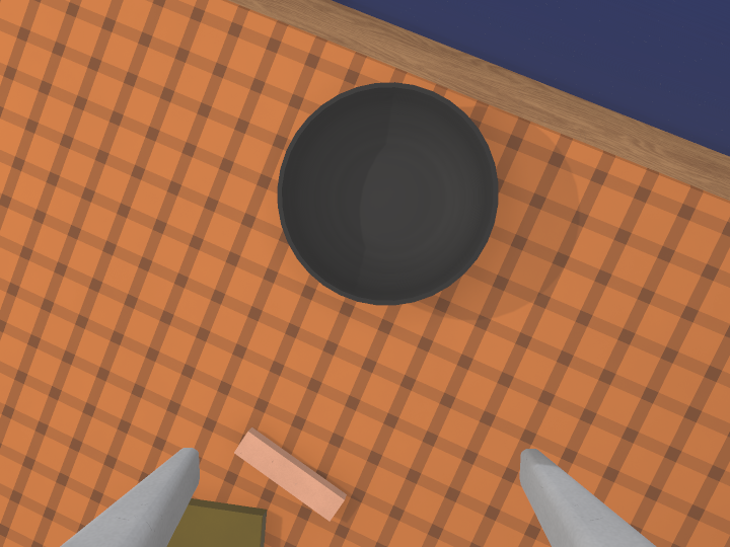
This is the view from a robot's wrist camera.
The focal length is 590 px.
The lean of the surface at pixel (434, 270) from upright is 38°.
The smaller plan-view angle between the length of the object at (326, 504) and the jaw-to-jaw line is 33°.
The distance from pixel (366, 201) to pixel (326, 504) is 8.4 in.
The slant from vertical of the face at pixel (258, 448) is 90°.
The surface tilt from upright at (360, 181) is 90°.
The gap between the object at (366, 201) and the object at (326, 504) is 5.0 in.
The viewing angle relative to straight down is 8°.
